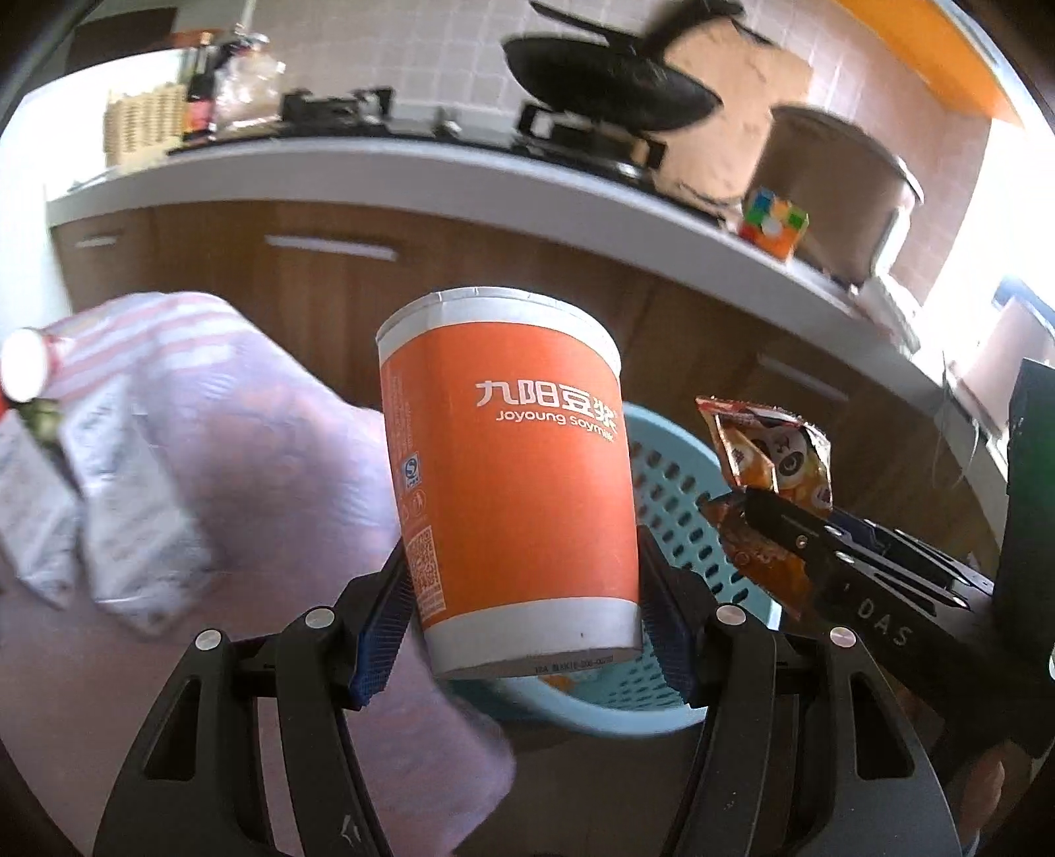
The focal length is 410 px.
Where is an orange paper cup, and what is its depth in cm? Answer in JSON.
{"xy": [512, 482], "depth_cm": 8.5}
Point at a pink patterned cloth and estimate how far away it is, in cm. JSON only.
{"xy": [251, 475], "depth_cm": 16.7}
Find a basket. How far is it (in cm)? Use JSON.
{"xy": [673, 502], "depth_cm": 37.3}
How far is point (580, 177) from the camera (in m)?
0.300
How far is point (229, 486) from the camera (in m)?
0.158
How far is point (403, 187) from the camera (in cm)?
26.9
